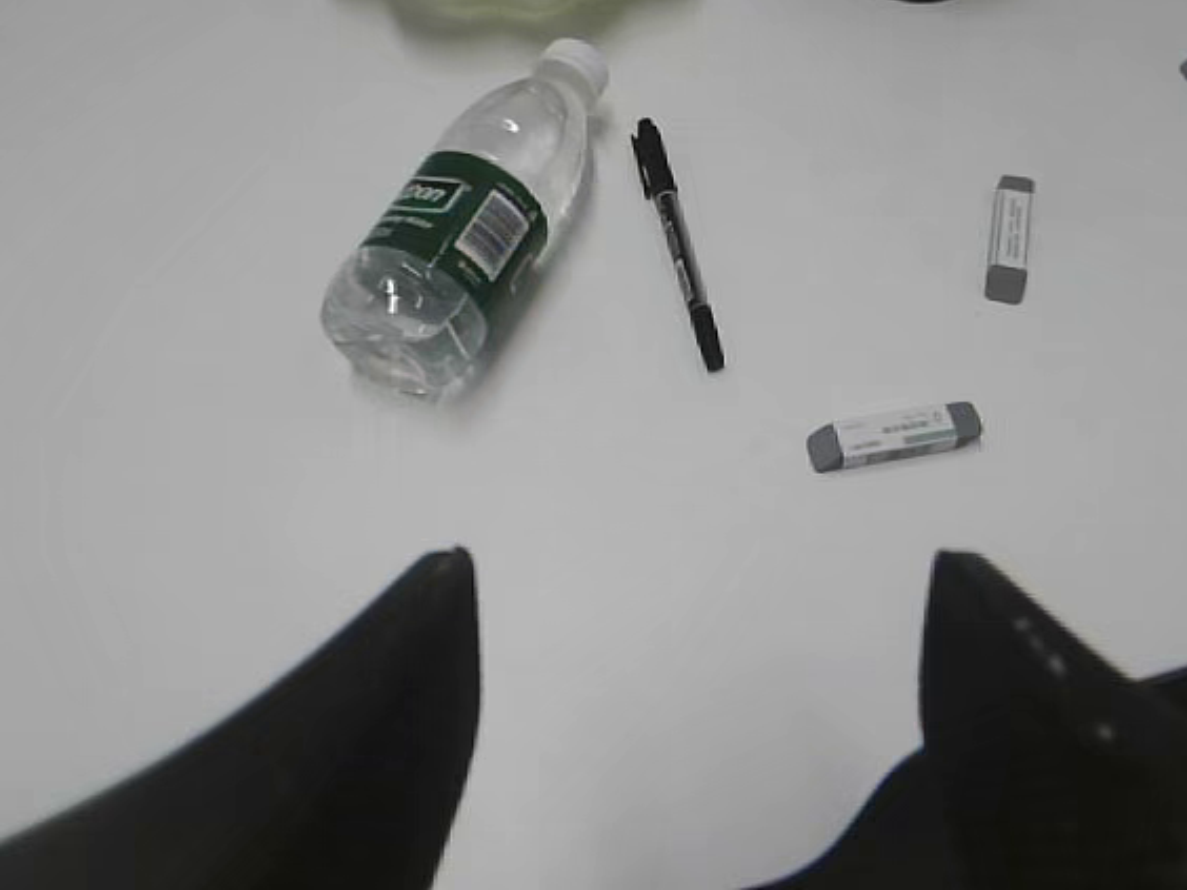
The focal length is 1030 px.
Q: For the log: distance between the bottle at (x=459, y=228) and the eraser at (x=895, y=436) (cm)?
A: 17.9cm
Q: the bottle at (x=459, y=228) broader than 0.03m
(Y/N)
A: Y
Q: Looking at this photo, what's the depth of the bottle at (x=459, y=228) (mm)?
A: 380mm
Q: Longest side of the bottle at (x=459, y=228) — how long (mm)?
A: 176mm
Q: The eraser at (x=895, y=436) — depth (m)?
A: 0.386m
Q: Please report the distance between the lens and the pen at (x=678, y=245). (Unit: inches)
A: 17.3in
